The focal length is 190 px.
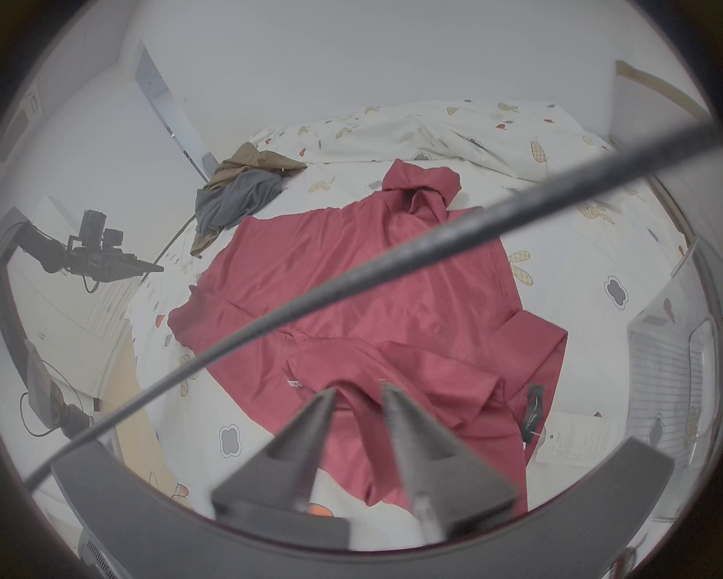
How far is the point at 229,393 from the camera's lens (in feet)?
0.663

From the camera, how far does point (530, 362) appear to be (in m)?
0.127

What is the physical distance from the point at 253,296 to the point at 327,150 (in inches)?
22.91

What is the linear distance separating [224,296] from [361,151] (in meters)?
0.525

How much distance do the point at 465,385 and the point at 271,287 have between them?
299 mm

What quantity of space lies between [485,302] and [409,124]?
47.8cm

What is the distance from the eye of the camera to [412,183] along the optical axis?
0.273m

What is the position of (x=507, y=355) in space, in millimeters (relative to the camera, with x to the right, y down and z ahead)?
(128, 57, 142)

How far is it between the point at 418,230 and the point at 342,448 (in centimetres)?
25.5

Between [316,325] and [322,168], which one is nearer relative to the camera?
[316,325]

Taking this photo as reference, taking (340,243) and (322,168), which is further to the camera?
(322,168)

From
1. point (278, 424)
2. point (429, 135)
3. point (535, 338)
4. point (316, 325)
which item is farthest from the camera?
point (429, 135)

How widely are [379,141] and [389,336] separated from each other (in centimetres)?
53.3

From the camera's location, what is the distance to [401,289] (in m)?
0.226

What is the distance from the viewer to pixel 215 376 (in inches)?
8.75

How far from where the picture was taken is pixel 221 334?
263 millimetres

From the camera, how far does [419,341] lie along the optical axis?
187 millimetres

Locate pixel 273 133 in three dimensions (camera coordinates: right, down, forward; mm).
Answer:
(-520, -929, 904)

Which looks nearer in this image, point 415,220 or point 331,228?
point 415,220

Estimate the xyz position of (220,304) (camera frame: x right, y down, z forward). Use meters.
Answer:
(-0.253, 0.025, 0.304)

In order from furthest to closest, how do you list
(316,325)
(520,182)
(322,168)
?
(322,168) → (520,182) → (316,325)

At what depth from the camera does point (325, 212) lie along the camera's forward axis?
0.348 m

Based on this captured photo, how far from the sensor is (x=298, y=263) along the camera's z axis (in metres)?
0.317
